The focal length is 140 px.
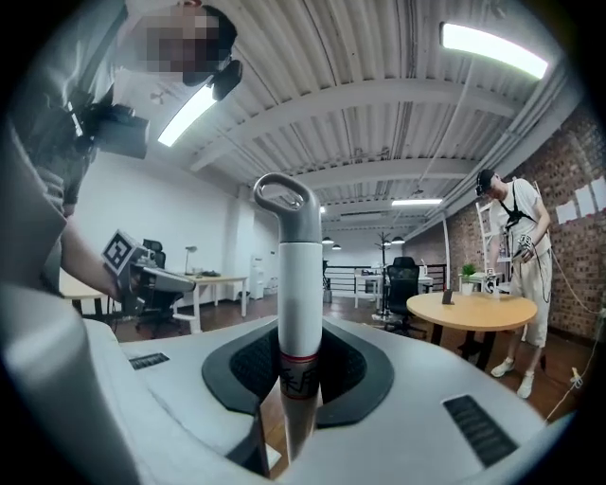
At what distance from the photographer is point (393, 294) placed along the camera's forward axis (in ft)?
7.492

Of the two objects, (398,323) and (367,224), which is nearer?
(398,323)

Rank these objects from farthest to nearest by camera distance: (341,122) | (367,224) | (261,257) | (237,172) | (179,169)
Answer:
1. (367,224)
2. (261,257)
3. (237,172)
4. (179,169)
5. (341,122)

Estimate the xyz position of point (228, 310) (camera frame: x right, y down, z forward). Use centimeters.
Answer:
(-182.7, 182.4, 318.5)

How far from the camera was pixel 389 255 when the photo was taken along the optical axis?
6.897m

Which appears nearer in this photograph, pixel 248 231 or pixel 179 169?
pixel 179 169

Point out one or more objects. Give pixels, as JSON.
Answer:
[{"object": "broom handle", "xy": [289, 284]}]

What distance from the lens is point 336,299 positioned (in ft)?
15.920

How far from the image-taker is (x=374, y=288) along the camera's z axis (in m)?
4.412

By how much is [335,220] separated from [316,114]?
5.541 m

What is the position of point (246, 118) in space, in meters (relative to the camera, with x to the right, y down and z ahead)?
(-0.976, -2.179, 2.044)

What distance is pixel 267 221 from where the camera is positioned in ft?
19.317

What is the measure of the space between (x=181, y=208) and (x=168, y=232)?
25.10 inches

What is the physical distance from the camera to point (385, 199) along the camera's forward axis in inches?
191.11

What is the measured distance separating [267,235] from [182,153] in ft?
13.503

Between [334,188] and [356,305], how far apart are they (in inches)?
146.60

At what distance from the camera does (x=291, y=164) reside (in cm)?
338.0

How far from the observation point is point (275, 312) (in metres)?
3.451
